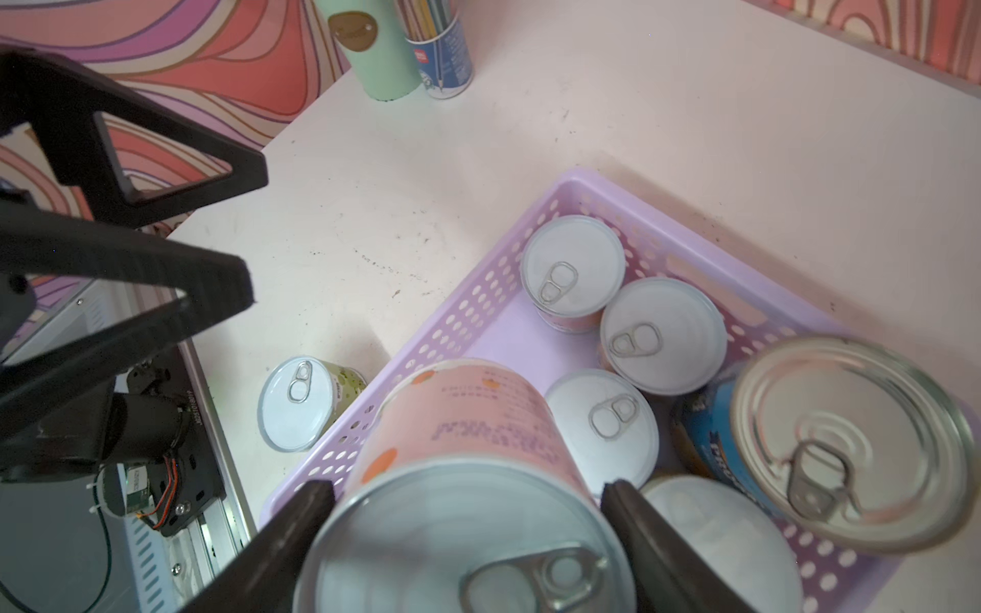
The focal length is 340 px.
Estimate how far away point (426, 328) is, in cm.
26.9
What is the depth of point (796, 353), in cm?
17.0
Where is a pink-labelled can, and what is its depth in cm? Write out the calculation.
Pixel: (574, 262)
Edges: (543, 319), (598, 220)
Size in pixels = √((598 - 543)² + (319 - 220)²) = 113 px
Physical size ≈ 8.3 cm
Depth = focal length × physical size / size in pixels = 340 × 8.3 / 113 = 25.0 cm
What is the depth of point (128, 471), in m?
0.36
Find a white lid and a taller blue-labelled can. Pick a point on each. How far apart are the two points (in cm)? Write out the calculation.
White lid: at (662, 320), depth ≈ 23.6 cm
Taller blue-labelled can: at (822, 426), depth ≈ 15.9 cm
Gap in the image plane ≈ 5.4 cm
Depth gap = 23.6 - 15.9 = 7.7 cm
Distance = √(gap in the image plane² + depth gap²) = √(5.4² + 7.7²) = 9.4 cm
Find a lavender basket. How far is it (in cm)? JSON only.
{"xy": [488, 324], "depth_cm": 32.6}
